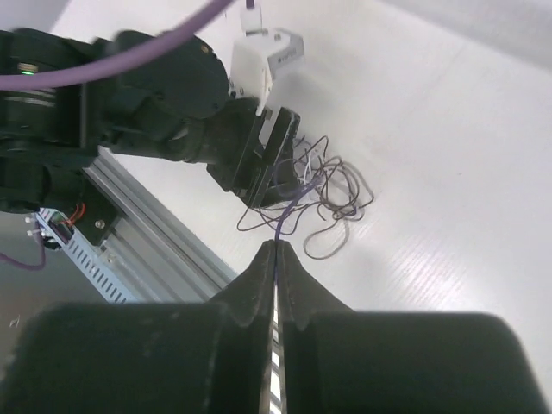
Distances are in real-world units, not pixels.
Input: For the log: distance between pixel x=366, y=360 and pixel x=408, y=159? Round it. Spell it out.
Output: Thirty-nine centimetres
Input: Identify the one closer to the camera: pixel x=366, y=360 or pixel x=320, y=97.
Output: Pixel x=366, y=360
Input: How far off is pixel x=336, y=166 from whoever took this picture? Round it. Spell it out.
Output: Forty-one centimetres
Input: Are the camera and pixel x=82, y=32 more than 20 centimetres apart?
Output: Yes
